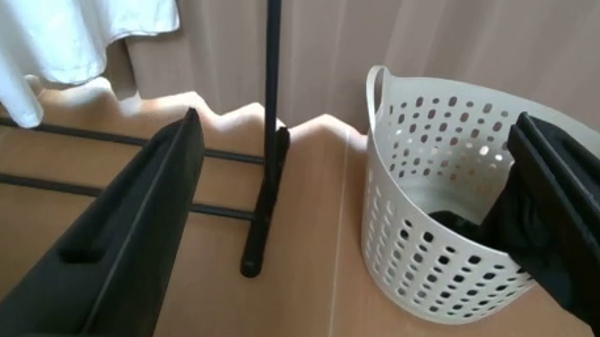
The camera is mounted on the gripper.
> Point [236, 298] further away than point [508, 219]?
Yes
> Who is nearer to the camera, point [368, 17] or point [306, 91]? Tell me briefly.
Point [368, 17], it seems.
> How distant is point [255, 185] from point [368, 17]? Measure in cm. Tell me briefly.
Estimated: 44.5 centimeters.
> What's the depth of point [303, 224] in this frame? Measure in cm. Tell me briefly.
Close to 92.1 centimeters.
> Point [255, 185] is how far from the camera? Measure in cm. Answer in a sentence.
It's 98.3 centimeters away.
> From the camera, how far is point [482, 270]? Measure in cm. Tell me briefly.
58.0 centimeters, roughly.
